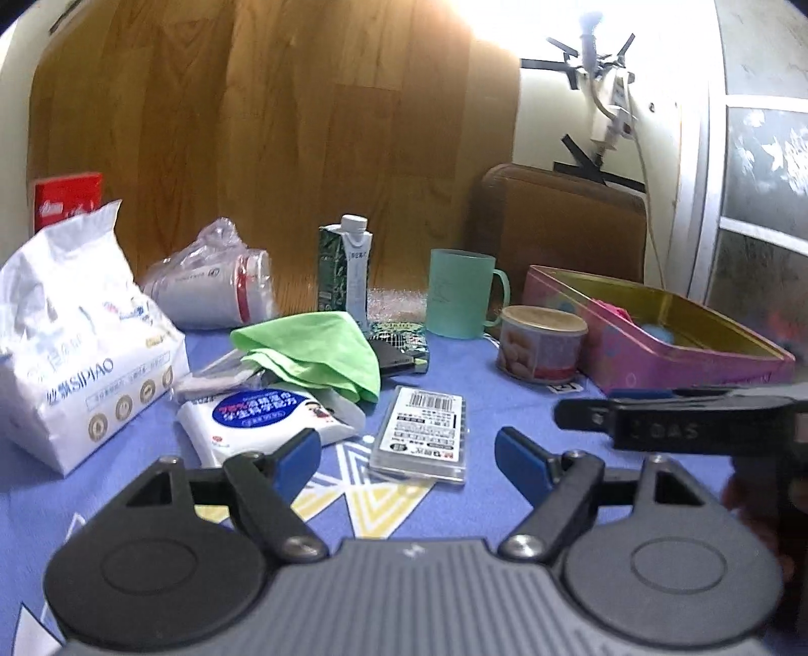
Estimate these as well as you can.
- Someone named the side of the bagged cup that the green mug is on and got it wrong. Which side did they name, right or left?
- left
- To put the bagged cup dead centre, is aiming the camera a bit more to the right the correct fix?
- no
